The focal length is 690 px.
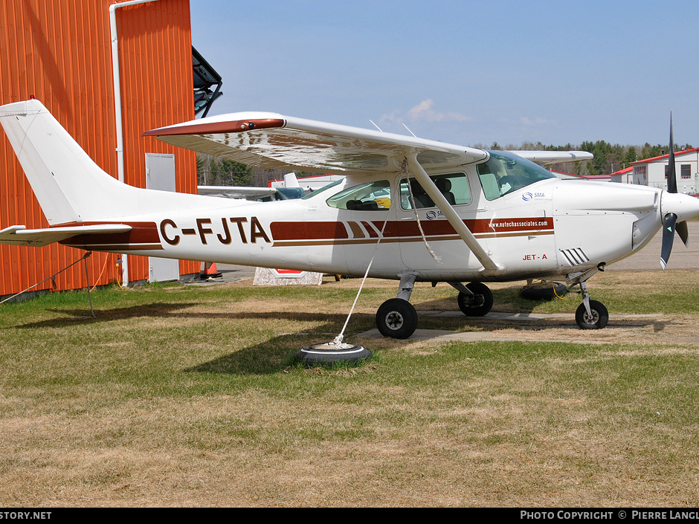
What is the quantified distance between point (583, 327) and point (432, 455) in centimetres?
565

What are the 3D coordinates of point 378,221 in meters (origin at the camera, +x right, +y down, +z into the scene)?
(0.42, -0.60, 10.09)

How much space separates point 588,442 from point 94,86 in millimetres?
14044

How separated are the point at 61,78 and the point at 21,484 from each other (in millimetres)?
12280

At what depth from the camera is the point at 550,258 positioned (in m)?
9.41

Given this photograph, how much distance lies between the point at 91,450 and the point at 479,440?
2.85 metres

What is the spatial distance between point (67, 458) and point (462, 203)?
21.1 feet

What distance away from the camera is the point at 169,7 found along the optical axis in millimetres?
17820

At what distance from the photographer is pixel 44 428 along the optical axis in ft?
18.5

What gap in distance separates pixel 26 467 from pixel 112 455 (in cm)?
56

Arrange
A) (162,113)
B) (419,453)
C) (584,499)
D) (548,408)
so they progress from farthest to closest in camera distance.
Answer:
(162,113), (548,408), (419,453), (584,499)

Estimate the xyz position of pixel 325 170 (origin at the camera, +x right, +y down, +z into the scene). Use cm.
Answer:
(-36, -137, 1030)

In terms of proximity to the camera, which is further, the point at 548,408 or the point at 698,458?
the point at 548,408

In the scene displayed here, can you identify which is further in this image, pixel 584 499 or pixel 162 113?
pixel 162 113

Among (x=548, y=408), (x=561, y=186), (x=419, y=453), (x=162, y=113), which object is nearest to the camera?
(x=419, y=453)

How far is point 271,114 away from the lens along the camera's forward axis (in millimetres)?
6451

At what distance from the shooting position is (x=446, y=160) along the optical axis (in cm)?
948

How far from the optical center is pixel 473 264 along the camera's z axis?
382 inches

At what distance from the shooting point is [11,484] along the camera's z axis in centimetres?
440

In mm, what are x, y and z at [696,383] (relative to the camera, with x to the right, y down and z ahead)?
(3190, 1115, 6356)

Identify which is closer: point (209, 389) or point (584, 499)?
point (584, 499)

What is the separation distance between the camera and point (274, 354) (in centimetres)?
844

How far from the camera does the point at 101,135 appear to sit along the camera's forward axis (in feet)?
51.6
